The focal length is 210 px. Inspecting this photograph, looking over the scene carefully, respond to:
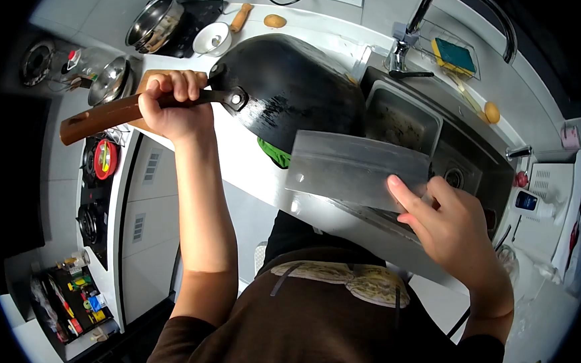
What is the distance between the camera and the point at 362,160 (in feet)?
0.749

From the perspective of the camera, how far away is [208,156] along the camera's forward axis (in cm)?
24.5

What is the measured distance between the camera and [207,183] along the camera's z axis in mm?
243

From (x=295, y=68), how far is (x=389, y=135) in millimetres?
457

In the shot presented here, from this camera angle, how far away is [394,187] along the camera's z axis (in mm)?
207

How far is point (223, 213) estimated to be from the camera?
0.273 meters

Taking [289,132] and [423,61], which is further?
[423,61]

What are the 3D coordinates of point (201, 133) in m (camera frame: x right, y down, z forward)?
(-0.109, -0.059, 0.229)

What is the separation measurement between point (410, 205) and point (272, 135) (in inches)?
7.17

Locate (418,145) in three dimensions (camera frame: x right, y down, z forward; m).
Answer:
(0.434, -0.125, 0.591)

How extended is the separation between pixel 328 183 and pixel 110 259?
48.91 inches

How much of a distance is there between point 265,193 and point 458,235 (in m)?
0.465

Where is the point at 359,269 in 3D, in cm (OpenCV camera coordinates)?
(8.4, 10.7, 22.4)

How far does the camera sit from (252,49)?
24.8 centimetres

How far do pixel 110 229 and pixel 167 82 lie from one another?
1.003 metres

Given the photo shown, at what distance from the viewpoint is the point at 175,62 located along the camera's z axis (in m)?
0.581

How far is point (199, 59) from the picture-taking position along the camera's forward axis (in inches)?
22.39

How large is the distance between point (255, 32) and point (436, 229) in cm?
67.5

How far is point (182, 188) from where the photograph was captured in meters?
0.241
